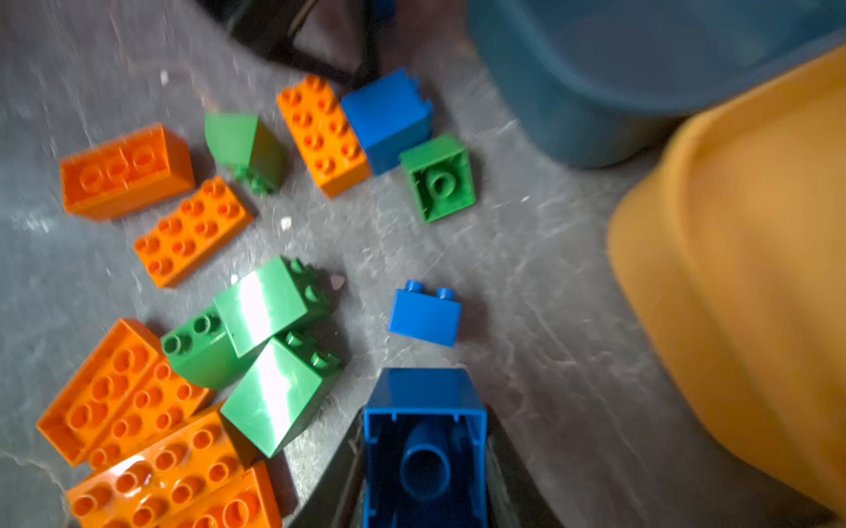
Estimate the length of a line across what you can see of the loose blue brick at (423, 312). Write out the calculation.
Real size ≈ 3.1 cm
Edges: (393, 305), (459, 320)
Apparent size = √((459 − 393)² + (320 − 305)²) = 68 px
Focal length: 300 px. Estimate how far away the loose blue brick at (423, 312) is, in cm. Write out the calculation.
Distance = focal length × real size ÷ apparent size = 300 × 3.1 ÷ 68 = 13.7 cm
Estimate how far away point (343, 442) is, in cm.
6.9
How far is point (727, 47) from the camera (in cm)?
18.5
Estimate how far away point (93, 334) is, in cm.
17.9
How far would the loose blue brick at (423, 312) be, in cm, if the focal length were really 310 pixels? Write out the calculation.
Distance = focal length × real size ÷ apparent size = 310 × 3.1 ÷ 68 = 14.1 cm
